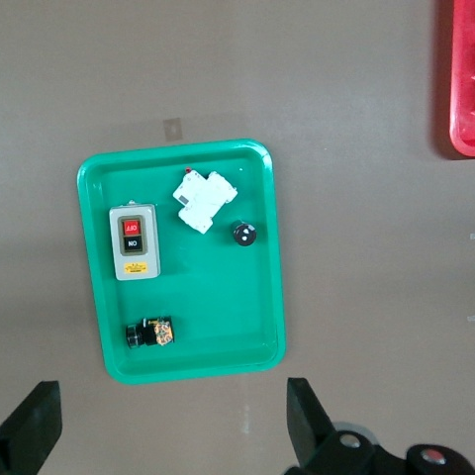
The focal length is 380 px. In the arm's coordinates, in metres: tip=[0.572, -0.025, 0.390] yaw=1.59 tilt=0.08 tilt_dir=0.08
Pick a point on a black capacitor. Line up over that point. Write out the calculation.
Black capacitor: pixel (243, 233)
Going straight down, the gripper lands at: (191, 237)
Error right in the picture ≈ 0.070 m
Error up in the picture ≈ 0.014 m
Picture right, in the arm's axes = (cos(yaw), sin(yaw)) = (cos(1.59), sin(1.59)) = (-0.019, 1.000)
Picture up, in the arm's axes = (-sin(yaw), cos(yaw)) = (-1.000, -0.019)
Move = error right × picture right + error up × picture up = 0.070 × (-0.019, 1.000) + 0.014 × (-1.000, -0.019) = (-0.015, 0.070) m
Goal = tip + move = (0.572, -0.025) + (-0.015, 0.070) = (0.557, 0.045) m
Length of the move = √((-0.015)² + 0.070²) = 0.072 m
Lined up already (within 0.02 m)? 0.072 ≥ 0.02, so no
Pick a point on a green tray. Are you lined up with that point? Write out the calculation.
Green tray: pixel (220, 289)
Going straight down, the gripper lands at: (191, 237)
Error right in the picture ≈ 0.041 m
Error up in the picture ≈ -0.078 m
Picture right, in the arm's axes = (cos(yaw), sin(yaw)) = (cos(1.59), sin(1.59)) = (-0.019, 1.000)
Picture up, in the arm's axes = (-sin(yaw), cos(yaw)) = (-1.000, -0.019)
Move = error right × picture right + error up × picture up = 0.041 × (-0.019, 1.000) + (-0.078) × (-1.000, -0.019) = (0.077, 0.042) m
Goal = tip + move = (0.572, -0.025) + (0.077, 0.042) = (0.649, 0.017) m
Length of the move = √(0.077² + 0.042²) = 0.088 m
Lined up (within 0.02 m)? 0.088 ≥ 0.02, so no
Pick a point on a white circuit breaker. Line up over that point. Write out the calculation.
White circuit breaker: pixel (132, 222)
Going straight down, the gripper lands at: (191, 237)
Error right in the picture ≈ -0.075 m
Error up in the picture ≈ 0.031 m
Picture right, in the arm's axes = (cos(yaw), sin(yaw)) = (cos(1.59), sin(1.59)) = (-0.019, 1.000)
Picture up, in the arm's axes = (-sin(yaw), cos(yaw)) = (-1.000, -0.019)
Move = error right × picture right + error up × picture up = -0.075 × (-0.019, 1.000) + 0.031 × (-1.000, -0.019) = (-0.030, -0.076) m
Goal = tip + move = (0.572, -0.025) + (-0.030, -0.076) = (0.542, -0.101) m
Length of the move = √((-0.030)² + (-0.076)²) = 0.082 m
Lined up already (within 0.02 m)? 0.082 ≥ 0.02, so no
